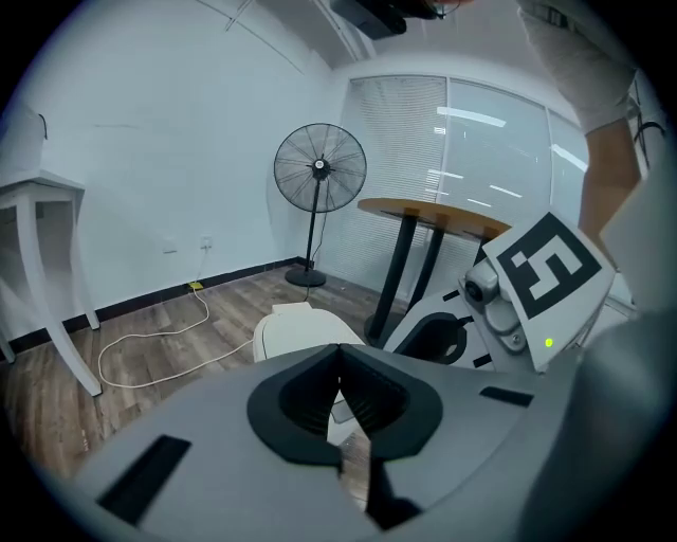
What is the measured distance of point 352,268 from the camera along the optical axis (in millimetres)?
1791

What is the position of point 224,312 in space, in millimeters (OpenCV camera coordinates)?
(-749, 288, 894)

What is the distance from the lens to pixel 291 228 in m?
1.797

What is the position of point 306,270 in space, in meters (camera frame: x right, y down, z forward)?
(-0.356, 0.018, 1.671)

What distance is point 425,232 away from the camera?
1.380 m

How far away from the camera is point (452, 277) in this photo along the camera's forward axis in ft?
4.407

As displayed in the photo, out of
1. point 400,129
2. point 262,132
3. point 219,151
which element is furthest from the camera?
point 400,129

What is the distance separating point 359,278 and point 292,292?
2.545 feet

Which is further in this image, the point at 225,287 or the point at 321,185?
the point at 321,185

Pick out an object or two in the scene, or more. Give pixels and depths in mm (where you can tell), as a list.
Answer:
- white cable [156, 336]
- round wooden-topped table [444, 220]
- bin [302, 338]
- pedestal fan [321, 170]: 1279 mm

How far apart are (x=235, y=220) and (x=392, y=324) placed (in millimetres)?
1502

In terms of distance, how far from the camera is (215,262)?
1.109 meters

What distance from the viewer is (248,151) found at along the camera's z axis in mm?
1038

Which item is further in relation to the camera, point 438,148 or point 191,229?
point 438,148

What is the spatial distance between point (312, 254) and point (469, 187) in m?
1.823

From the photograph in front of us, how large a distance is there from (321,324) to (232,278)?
1285 millimetres

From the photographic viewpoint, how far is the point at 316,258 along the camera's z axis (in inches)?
77.69

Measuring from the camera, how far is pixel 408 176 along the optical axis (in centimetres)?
134.7
